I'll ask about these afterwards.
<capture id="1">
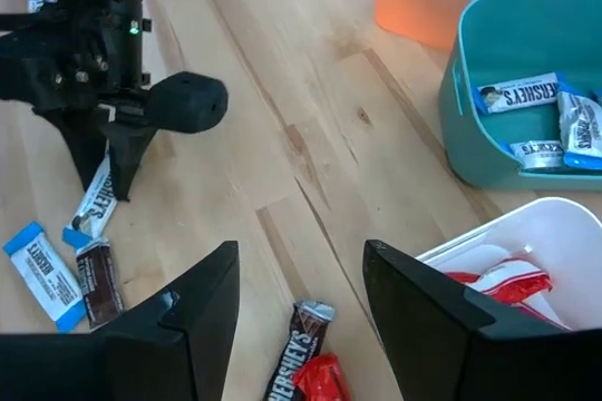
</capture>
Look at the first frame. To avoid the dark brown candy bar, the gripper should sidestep right.
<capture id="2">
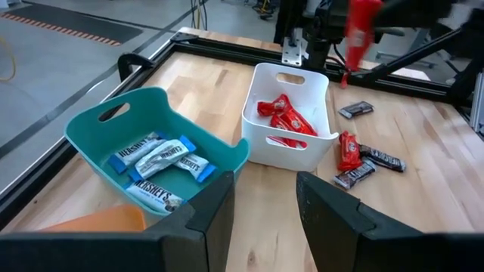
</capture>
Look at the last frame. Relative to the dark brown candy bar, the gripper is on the left.
